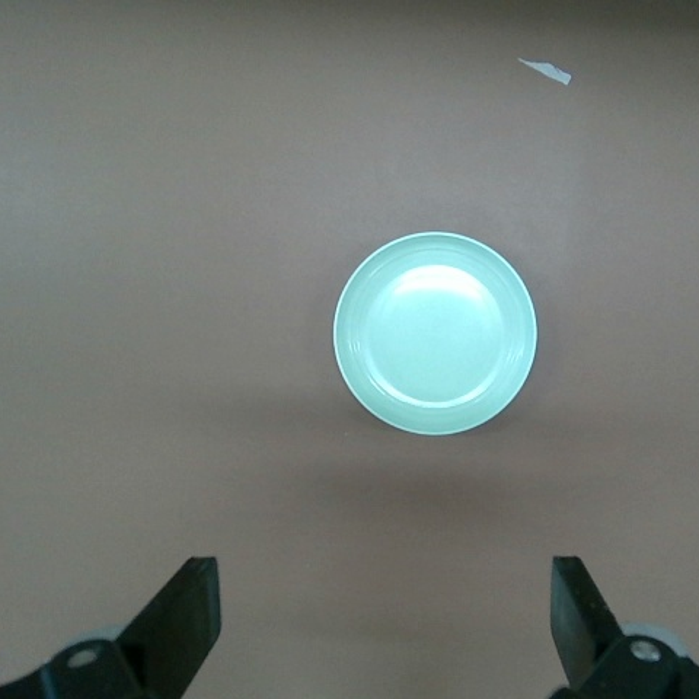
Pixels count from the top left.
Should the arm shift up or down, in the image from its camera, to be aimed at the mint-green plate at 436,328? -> up
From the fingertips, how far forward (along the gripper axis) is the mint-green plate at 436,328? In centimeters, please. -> ~41.1 centimeters
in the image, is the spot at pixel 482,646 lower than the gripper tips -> yes
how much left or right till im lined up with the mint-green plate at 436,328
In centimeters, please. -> right: 2.3 centimeters
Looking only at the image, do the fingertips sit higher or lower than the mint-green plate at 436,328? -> lower
